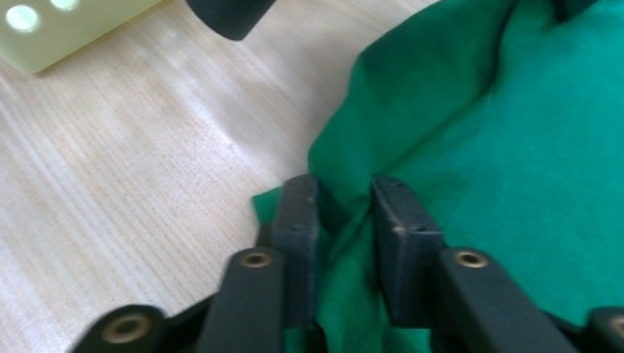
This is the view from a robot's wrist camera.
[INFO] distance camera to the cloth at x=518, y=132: 11.3 cm
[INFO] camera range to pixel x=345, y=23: 15.1 cm
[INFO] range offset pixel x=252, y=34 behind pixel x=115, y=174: 2.7 cm
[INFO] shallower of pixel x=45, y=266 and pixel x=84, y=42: pixel x=45, y=266
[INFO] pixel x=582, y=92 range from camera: 12.2 cm
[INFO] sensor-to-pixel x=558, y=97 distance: 12.1 cm
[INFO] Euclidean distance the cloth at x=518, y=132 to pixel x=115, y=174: 13.5 cm
